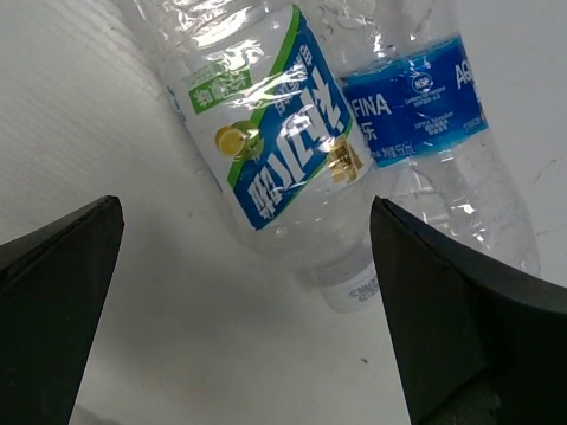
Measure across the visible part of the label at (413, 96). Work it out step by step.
Physical size ≈ 4.0 cm
Endpoints: (400, 60), (433, 152)
Size in pixels = √((433 − 400)² + (152 − 60)²) = 98 px
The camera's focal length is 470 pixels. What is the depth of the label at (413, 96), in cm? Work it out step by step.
Distance from the camera = focal length × physical size / size in pixels = 470 × 4.0 / 98 = 19.2 cm
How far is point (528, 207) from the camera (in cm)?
26.6
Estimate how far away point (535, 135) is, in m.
0.262
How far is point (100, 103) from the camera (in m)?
0.221
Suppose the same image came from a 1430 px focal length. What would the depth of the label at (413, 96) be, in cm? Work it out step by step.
Distance from the camera = focal length × physical size / size in pixels = 1430 × 4.0 / 98 = 58.4 cm
